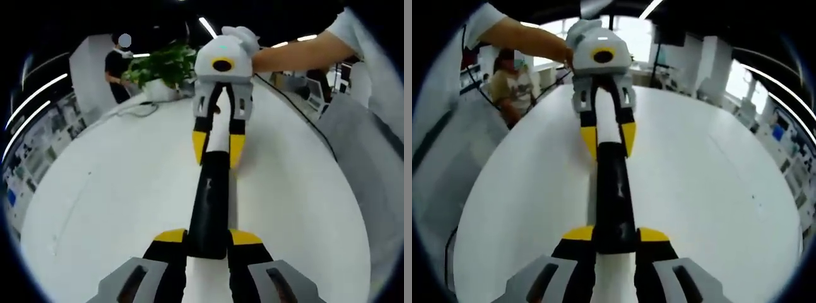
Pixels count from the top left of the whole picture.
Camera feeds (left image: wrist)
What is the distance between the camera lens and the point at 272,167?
0.217m

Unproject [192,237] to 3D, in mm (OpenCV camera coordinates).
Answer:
(-15, 67, 107)

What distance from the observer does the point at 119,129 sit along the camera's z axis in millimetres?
421

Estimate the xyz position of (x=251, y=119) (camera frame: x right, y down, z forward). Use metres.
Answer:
(0.121, -0.124, 0.357)

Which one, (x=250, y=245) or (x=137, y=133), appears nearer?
(x=250, y=245)

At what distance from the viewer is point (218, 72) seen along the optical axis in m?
0.149

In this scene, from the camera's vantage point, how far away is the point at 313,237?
116mm

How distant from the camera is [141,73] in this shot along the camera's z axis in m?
0.418

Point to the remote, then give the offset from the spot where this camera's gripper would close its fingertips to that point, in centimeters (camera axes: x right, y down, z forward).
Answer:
(212, 199), offset (0.6, -1.4, 1.1)

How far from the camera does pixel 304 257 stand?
10.1cm

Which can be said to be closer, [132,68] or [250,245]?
[250,245]

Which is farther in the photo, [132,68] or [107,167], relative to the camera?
[132,68]

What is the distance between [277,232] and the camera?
5.32 inches

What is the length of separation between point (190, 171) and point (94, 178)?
0.245 metres

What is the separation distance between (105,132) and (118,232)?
47.3 centimetres

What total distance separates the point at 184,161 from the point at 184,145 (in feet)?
0.189

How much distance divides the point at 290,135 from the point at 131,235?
0.382 m

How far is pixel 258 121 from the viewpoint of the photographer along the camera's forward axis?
346mm
